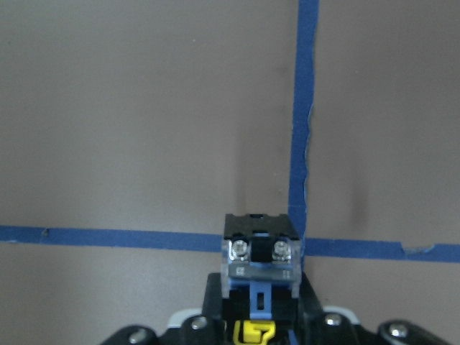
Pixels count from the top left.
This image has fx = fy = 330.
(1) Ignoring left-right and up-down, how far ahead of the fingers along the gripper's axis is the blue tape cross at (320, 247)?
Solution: 0.018 metres
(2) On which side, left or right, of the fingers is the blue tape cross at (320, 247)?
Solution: right
